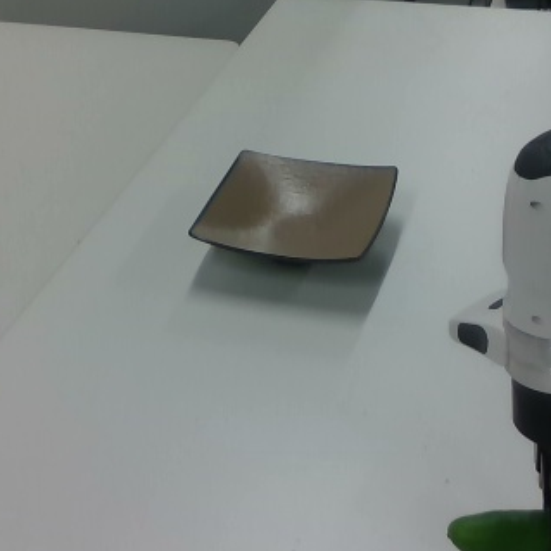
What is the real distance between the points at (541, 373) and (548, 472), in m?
0.11
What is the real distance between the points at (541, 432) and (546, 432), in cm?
0.4
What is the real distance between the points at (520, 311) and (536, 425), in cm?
9.8
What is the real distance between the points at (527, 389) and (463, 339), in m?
0.06
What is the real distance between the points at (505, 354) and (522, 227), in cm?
11.3
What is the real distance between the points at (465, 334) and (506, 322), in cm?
5.5
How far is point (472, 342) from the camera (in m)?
0.81
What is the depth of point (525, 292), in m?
0.73
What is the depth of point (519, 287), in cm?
73.1
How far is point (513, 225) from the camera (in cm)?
71.0
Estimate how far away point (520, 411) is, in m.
0.79
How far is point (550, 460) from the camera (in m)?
0.81
